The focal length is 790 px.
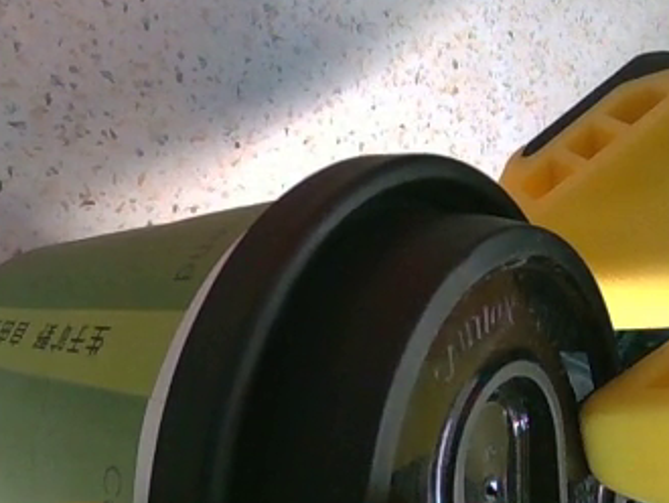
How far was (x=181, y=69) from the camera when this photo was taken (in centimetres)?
21.3

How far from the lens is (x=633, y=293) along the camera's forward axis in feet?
0.56

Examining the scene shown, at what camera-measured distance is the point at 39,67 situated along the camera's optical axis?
7.10 inches

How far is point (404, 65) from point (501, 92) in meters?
0.07

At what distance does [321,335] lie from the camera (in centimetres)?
8.9

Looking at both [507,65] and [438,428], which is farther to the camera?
[507,65]

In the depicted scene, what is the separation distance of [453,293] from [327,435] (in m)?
0.02

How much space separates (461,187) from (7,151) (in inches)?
4.41

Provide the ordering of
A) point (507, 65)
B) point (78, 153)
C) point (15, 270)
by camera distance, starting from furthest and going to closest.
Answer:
1. point (507, 65)
2. point (78, 153)
3. point (15, 270)

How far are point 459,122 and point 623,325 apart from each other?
165mm

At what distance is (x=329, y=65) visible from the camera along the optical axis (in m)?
0.26

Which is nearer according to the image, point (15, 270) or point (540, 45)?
point (15, 270)

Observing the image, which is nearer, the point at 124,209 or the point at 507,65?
the point at 124,209

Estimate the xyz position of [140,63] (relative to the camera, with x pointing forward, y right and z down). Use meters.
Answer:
(0.203, -0.051, -0.049)

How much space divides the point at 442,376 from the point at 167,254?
0.147 ft

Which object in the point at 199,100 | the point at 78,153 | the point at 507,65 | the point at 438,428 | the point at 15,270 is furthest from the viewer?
the point at 507,65

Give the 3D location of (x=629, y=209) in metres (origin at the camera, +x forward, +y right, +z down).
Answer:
(0.163, 0.059, -0.008)

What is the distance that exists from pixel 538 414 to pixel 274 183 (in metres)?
0.14

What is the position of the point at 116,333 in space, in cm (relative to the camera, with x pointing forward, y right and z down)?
(10.8, -3.0, 1.1)

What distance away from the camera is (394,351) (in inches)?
3.33

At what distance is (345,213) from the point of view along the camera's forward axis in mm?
95

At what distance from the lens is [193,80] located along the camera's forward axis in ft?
0.71

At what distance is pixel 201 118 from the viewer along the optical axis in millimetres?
219
